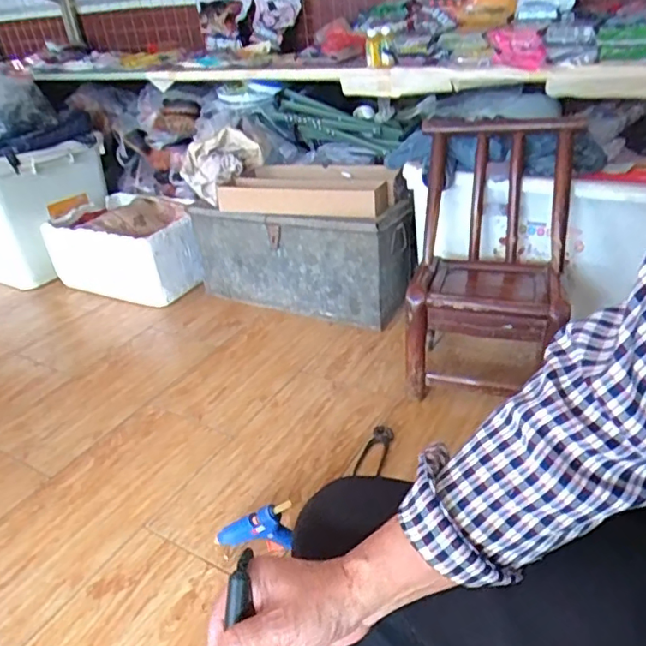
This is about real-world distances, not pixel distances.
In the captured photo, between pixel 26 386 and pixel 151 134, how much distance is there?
38.58 inches

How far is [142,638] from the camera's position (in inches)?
34.78

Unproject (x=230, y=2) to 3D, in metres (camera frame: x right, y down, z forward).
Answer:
(-0.340, -1.185, 2.033)

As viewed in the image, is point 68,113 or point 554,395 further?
point 68,113

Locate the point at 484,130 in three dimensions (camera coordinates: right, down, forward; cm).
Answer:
(37.2, -44.3, 126.7)

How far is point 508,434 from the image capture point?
1.366 ft

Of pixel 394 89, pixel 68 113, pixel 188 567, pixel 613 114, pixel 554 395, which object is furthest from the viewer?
pixel 68 113

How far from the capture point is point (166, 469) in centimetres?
120.0

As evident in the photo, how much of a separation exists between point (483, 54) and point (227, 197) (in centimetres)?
76.1

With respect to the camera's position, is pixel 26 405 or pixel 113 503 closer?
pixel 113 503

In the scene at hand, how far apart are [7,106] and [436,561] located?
1.66m

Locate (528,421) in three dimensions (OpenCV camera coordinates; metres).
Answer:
(0.149, 0.072, 0.400)

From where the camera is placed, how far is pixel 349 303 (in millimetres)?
1571

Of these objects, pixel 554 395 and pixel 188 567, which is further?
pixel 188 567

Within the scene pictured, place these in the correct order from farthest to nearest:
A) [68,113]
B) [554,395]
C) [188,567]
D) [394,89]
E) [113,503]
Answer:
[68,113]
[394,89]
[113,503]
[188,567]
[554,395]

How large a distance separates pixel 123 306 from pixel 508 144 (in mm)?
1253

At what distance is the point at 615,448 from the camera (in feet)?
1.23

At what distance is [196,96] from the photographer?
182.8cm

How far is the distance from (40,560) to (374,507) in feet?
2.69

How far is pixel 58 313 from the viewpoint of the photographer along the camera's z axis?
1.77 metres

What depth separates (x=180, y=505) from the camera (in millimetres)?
1106

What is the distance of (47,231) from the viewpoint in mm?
1691

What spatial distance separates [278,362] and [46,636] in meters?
0.79
